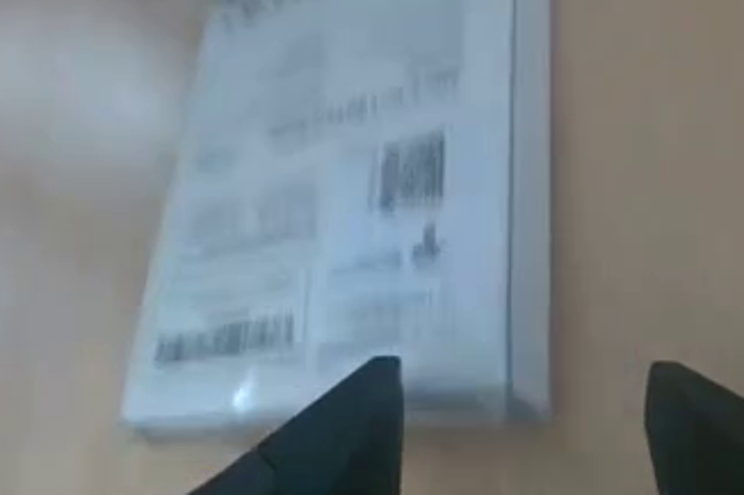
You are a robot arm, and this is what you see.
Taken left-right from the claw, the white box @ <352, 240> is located 3.2 centimetres left.
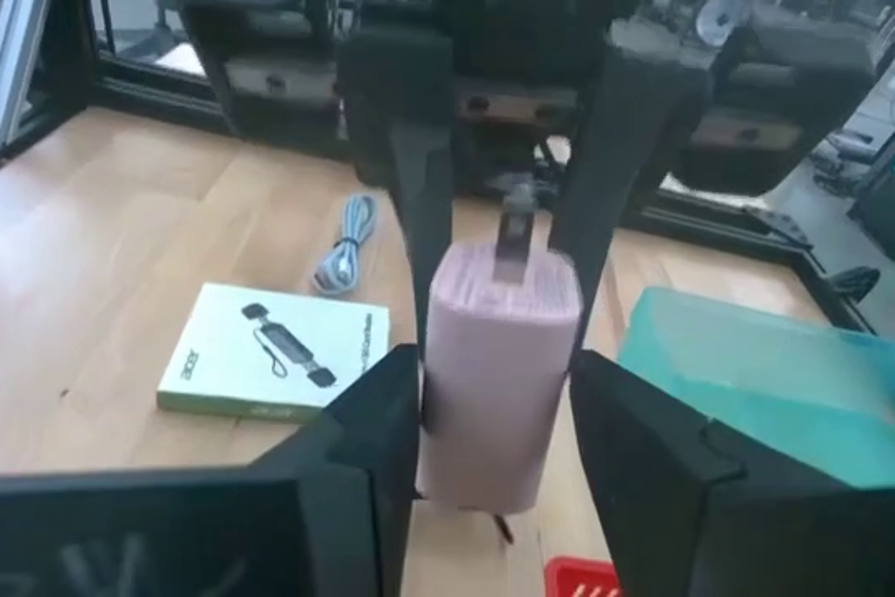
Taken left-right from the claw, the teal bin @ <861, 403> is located 30.3 centimetres right.
